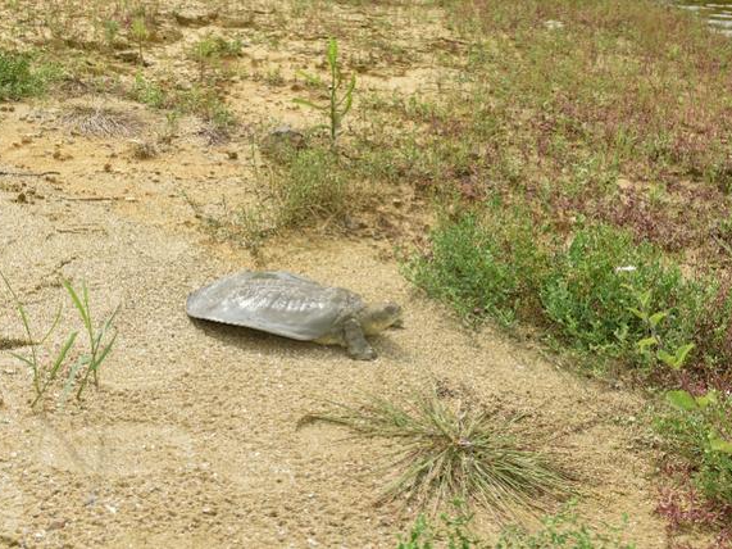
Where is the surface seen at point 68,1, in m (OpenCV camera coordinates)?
(-3.08, -2.82, 9.23)

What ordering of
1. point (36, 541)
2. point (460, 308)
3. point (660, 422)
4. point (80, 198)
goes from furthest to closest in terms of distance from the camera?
point (80, 198), point (460, 308), point (660, 422), point (36, 541)

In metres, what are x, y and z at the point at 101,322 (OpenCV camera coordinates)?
(-1.19, 0.22, 4.03)

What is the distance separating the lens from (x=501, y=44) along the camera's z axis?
9421 millimetres

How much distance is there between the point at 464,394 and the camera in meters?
3.78

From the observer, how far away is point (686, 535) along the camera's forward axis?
307 cm

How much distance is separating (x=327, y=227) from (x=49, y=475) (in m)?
2.67

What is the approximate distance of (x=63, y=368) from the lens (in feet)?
11.8

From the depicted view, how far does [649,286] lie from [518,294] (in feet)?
2.15

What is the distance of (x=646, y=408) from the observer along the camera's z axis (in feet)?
12.5

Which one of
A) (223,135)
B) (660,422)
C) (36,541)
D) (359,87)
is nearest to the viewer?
(36,541)

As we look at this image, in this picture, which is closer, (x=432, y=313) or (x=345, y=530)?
(x=345, y=530)

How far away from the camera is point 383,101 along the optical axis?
7359 millimetres

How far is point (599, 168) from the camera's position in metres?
6.38

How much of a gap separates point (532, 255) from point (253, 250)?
1.54m

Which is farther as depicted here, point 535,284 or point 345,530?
point 535,284

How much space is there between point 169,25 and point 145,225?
455cm

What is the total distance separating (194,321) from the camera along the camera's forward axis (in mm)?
4142

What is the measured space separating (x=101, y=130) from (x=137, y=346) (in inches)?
117

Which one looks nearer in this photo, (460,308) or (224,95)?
(460,308)

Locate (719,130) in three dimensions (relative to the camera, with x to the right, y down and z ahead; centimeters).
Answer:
(289, -118, 724)

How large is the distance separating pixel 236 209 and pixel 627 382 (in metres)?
2.57

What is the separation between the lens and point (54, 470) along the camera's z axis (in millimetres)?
3001
